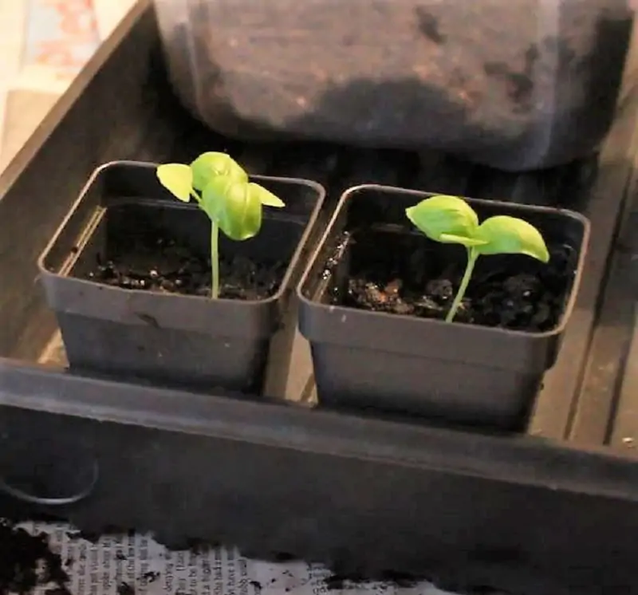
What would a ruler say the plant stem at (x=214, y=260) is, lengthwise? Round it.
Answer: 2cm
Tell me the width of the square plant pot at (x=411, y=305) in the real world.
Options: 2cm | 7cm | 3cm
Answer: 7cm
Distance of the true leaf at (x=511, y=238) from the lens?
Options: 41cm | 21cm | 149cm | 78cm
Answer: 41cm
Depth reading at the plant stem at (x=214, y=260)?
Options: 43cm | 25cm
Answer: 43cm
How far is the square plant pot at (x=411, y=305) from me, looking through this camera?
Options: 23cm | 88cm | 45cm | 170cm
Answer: 45cm
